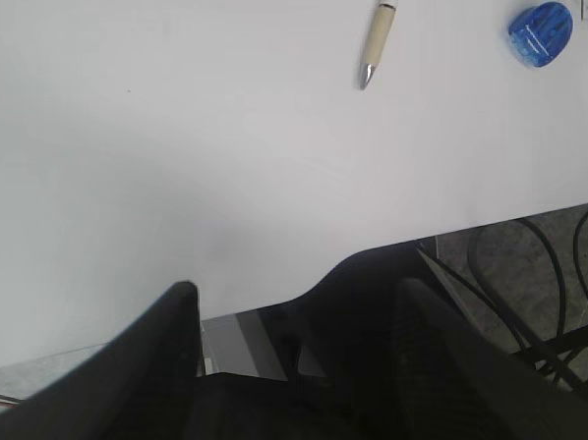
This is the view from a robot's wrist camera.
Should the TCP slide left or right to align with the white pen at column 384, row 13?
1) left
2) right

2

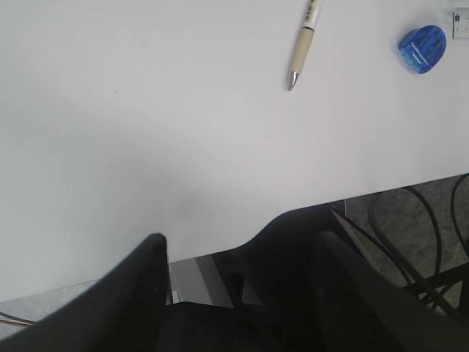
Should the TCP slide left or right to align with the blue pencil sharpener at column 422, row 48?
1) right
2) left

1

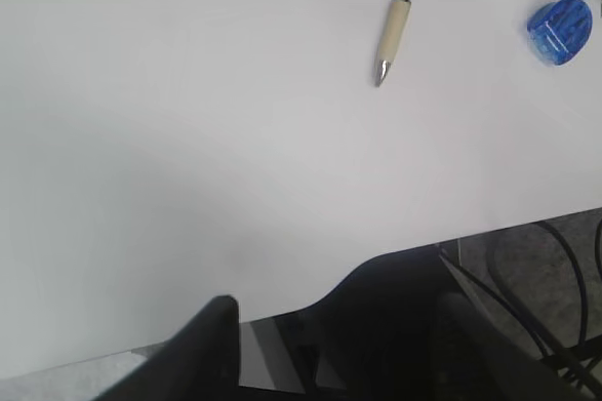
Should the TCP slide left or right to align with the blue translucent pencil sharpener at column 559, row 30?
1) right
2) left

1

